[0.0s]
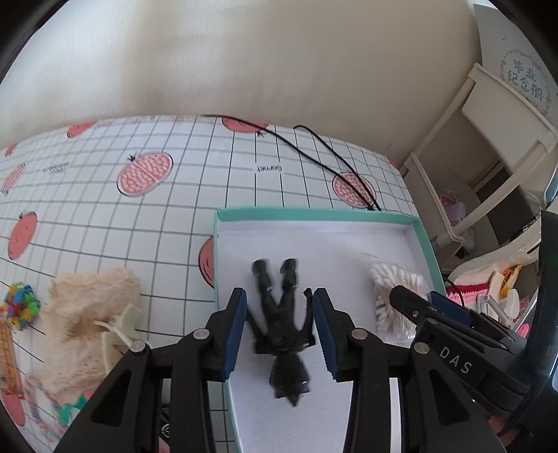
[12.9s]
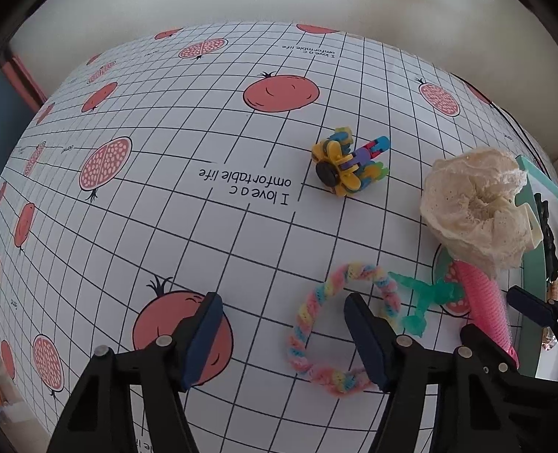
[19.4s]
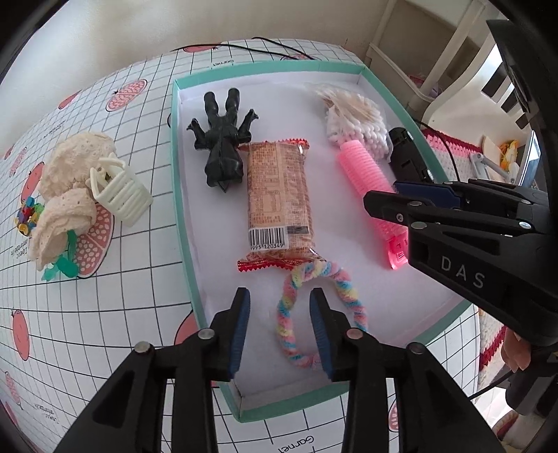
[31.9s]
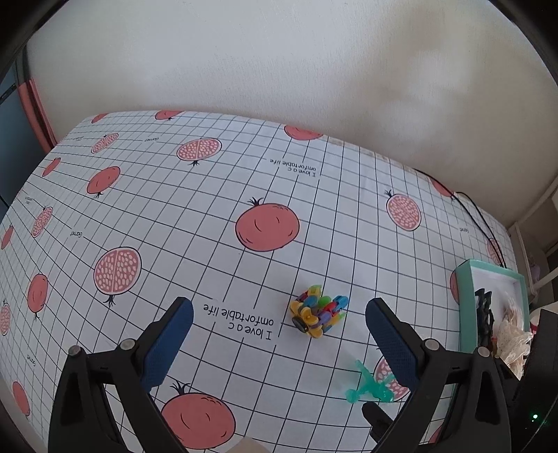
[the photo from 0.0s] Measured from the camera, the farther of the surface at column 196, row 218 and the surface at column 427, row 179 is the surface at column 427, row 179.
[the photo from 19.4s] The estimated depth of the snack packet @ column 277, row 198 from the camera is 0.137 m.
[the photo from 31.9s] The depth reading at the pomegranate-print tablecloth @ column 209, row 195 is 0.250 m.
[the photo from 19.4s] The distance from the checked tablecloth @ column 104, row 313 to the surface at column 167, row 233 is 0.089 m.
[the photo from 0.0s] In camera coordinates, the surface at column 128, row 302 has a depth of 0.120 m.
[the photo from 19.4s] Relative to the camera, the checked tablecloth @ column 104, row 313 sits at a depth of 0.123 m.
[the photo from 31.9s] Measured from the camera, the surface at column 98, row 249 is 0.196 m away.
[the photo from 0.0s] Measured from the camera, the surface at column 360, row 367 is 0.063 m away.
